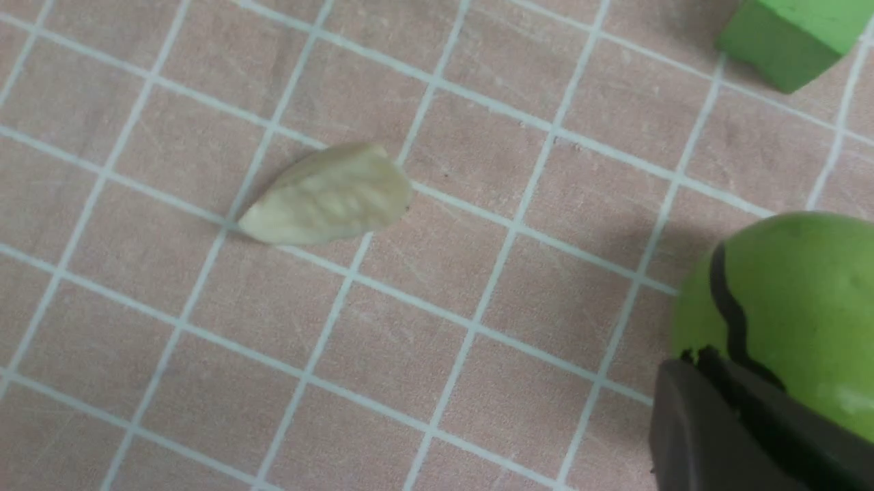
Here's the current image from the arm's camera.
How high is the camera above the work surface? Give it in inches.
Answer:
Roughly 8.7 in
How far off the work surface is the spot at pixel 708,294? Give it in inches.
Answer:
Roughly 1.9 in
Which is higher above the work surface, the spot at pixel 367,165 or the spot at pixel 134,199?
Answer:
The spot at pixel 367,165
